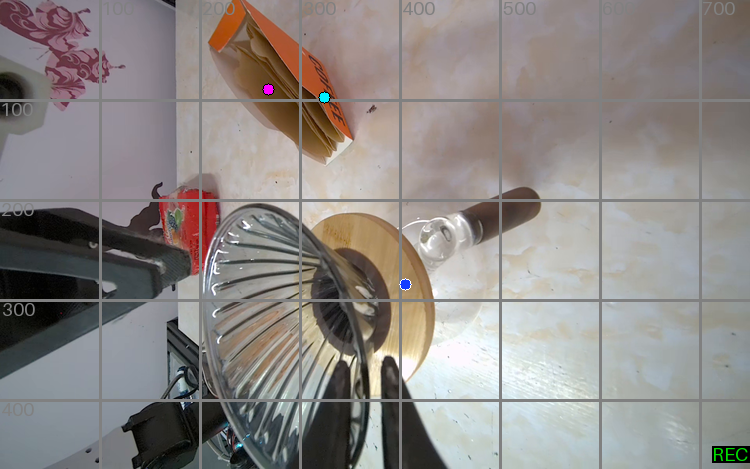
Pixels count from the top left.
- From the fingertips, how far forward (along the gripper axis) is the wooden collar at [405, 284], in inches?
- 1.8 in
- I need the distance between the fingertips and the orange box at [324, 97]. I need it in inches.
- 10.2 in
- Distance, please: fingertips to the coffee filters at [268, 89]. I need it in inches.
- 10.2 in
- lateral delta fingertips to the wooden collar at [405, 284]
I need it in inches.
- right 0.9 in
